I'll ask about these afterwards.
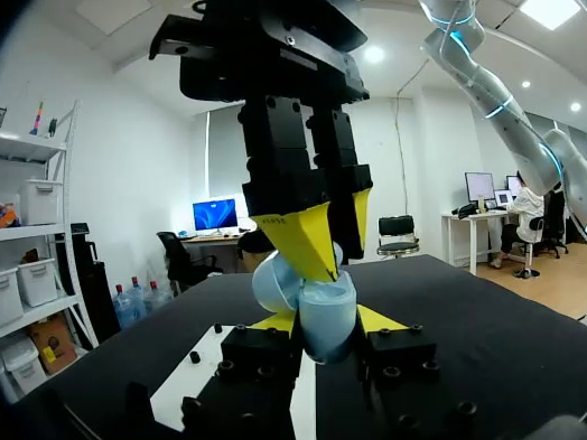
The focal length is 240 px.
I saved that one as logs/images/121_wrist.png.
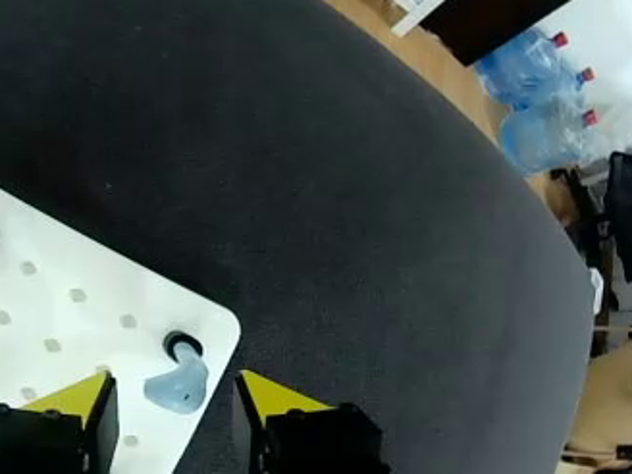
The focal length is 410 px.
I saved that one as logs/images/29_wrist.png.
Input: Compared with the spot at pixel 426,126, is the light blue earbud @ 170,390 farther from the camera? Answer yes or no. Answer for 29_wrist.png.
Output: No
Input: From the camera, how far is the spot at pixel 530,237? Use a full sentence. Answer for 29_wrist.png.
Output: The image puts the spot at pixel 530,237 at a depth of 0.28 m.
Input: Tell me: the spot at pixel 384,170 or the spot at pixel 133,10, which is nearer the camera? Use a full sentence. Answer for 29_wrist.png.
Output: When the spot at pixel 384,170 and the spot at pixel 133,10 are compared by distance to the camera, the closer is the spot at pixel 133,10.
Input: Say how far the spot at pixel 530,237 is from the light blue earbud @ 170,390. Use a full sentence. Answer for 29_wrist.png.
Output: The distance from the spot at pixel 530,237 to the light blue earbud @ 170,390 is 0.27 m.
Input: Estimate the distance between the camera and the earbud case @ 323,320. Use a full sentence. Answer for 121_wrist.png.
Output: The earbud case @ 323,320 appears at a camera distance of 0.09 m.
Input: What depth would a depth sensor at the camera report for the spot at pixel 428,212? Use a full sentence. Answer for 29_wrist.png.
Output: The z-distance from the camera to the spot at pixel 428,212 is 0.21 m.
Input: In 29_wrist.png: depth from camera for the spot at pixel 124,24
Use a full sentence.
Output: By my estimate, the spot at pixel 124,24 is 0.15 m from the camera.
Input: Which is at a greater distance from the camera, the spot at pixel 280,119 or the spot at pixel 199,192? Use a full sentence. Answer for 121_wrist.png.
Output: Between the spot at pixel 280,119 and the spot at pixel 199,192, the greater distance from the camera belongs to the spot at pixel 199,192.
